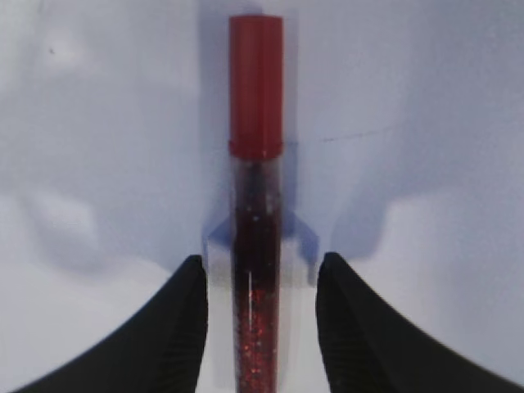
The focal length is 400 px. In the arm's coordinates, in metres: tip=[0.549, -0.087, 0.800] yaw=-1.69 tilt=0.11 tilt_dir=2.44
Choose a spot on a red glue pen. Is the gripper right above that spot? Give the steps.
Red glue pen: at (255, 34)
Going straight down, the gripper lands at: (260, 265)
Offset right in the picture ≈ -0.001 m
Offset up in the picture ≈ 0.066 m
Picture right, in the arm's axes = (cos(yaw), sin(yaw)) = (cos(-1.69), sin(-1.69)) = (-0.119, -0.993)
Picture up, in the arm's axes = (-sin(yaw), cos(yaw)) = (0.993, -0.119)
Move = offset right · picture right + offset up · picture up = -0.001 · (-0.119, -0.993) + 0.066 · (0.993, -0.119) = (0.066, -0.007) m
New position = tip + move = (0.549, -0.087) + (0.066, -0.007) = (0.615, -0.094) m
Distance to move = √(0.066² + (-0.007)²) = 0.066 m
Lined up (within 0.02 m)? 0.066 ≥ 0.02, so no
